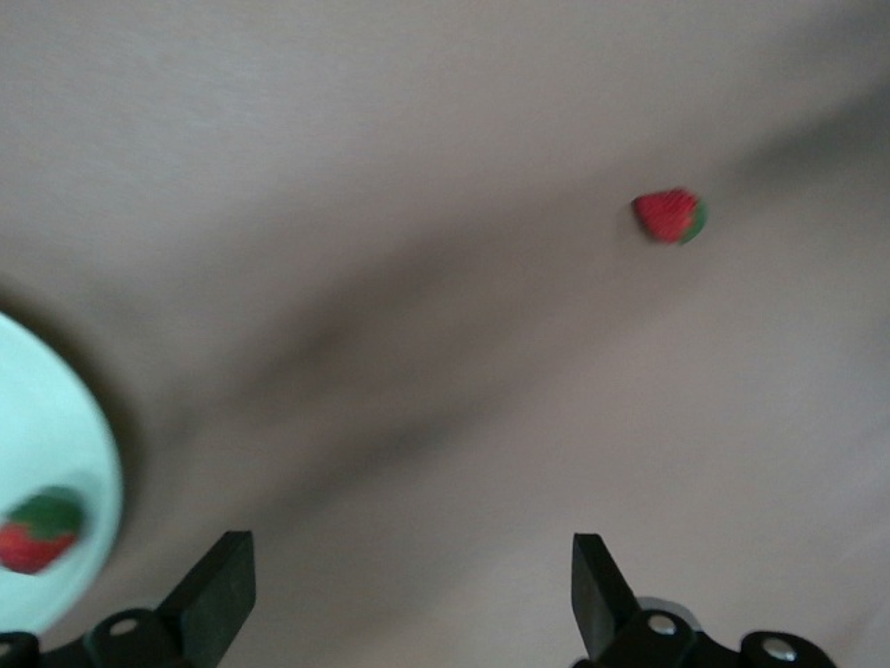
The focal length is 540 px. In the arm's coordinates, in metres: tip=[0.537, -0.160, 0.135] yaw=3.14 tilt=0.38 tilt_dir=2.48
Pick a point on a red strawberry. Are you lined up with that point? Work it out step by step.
Red strawberry: pixel (672, 216)
Going straight down, the gripper lands at: (350, 378)
Offset right in the picture ≈ 0.185 m
Offset up in the picture ≈ 0.079 m
Picture right, in the arm's axes = (cos(yaw), sin(yaw)) = (cos(3.14), sin(3.14)) = (-1.000, 0.002)
Picture up, in the arm's axes = (-sin(yaw), cos(yaw)) = (-0.002, -1.000)
Move = offset right · picture right + offset up · picture up = 0.185 · (-1.000, 0.002) + 0.079 · (-0.002, -1.000) = (-0.185, -0.079) m
Target = tip + move = (0.537, -0.160) + (-0.185, -0.079) = (0.352, -0.239) m
Length of the move = √((-0.185)² + (-0.079)²) = 0.201 m
Lined up (within 0.02 m)? 0.201 ≥ 0.02, so no
